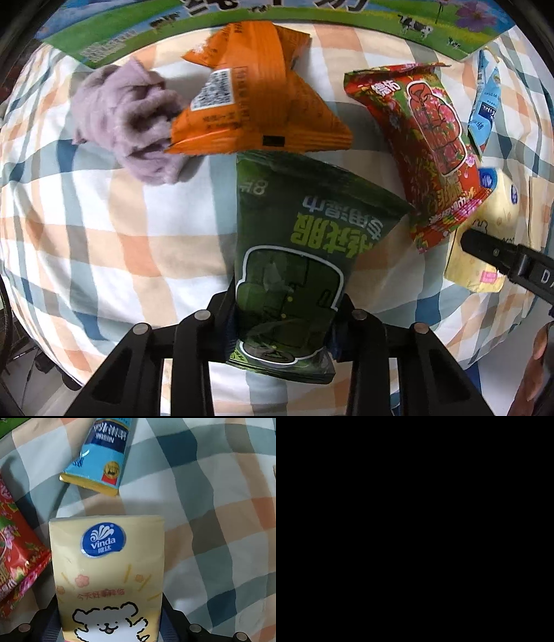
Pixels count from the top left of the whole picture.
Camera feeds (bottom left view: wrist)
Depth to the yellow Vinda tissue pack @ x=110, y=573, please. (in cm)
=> 8.2 centimeters or so.
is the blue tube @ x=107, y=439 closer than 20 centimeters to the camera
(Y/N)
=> Y.
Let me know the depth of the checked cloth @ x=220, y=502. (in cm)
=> Somewhere near 9.6 centimeters.
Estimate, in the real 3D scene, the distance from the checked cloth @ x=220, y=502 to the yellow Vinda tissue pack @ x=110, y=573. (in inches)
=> roughly 3.0 inches
